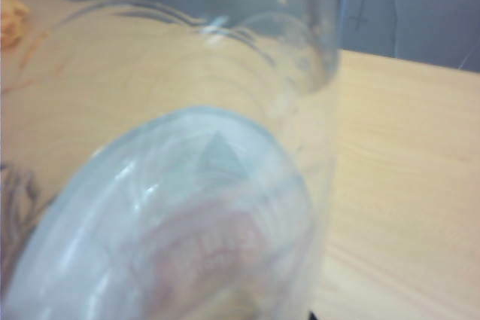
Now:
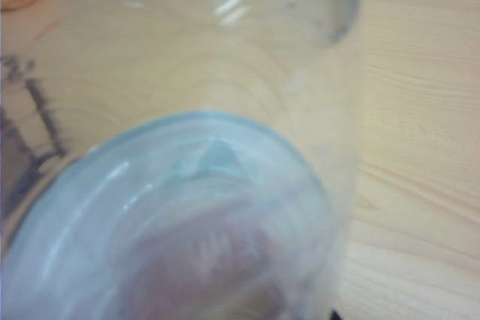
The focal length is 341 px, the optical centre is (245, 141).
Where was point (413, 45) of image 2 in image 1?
[372, 117]
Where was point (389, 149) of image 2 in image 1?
[349, 228]
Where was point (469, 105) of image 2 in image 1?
[417, 184]
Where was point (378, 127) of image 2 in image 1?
[341, 204]
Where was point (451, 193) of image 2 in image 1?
[399, 274]
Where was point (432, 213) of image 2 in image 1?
[383, 294]
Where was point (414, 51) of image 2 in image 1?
[373, 124]
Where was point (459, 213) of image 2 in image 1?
[405, 294]
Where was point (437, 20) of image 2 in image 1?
[393, 91]
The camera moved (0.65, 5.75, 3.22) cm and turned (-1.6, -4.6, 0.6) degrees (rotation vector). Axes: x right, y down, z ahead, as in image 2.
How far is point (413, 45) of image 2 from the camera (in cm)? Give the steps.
Same point in image 1: (372, 117)
Lens distortion: small
With the camera's turn undone = (372, 117) rotated by (1.6, 4.6, -0.6) degrees = (404, 105)
Shift in y = 105 - 45 = 60 px
Pixels from centre = 105 - 141 = -36 px
Depth = (focal length * move down - pixels from centre * move ahead) / shift = (341 * 5.75 - (-36) * 3.22) / 60 = (1960.75 - (-115.92)) / 60 = 2076.67 / 60 = 34.6 cm
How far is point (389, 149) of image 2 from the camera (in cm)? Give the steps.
Same point in image 1: (349, 228)
Lens distortion: small
With the camera's turn undone = (349, 228) rotated by (1.6, 4.6, -0.6) degrees = (380, 219)
Shift in y = 219 - 149 = 70 px
Pixels from centre = 219 - 141 = 78 px
Depth = (focal length * move down - pixels from centre * move ahead) / shift = (341 * 5.75 - 78 * 3.22) / 70 = (1960.75 - 251.16) / 70 = 1709.59 / 70 = 24.4 cm
